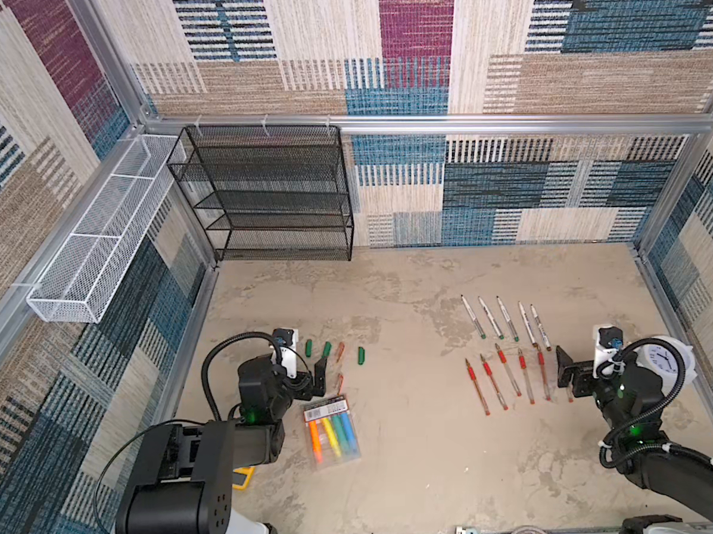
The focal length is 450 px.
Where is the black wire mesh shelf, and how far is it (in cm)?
(289, 182), 110.3 cm
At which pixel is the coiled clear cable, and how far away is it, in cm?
(533, 528), 78.5 cm
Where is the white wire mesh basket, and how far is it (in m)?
(88, 268), 0.738 m
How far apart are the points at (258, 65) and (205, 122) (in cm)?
17.1
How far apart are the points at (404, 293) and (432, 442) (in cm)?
38.6
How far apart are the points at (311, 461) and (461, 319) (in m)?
0.458
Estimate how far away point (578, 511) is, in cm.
81.5
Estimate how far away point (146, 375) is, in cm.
96.2
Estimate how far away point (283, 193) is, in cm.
111.5
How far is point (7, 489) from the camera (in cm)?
63.5
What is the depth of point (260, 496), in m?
0.838
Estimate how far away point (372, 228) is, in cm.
120.8
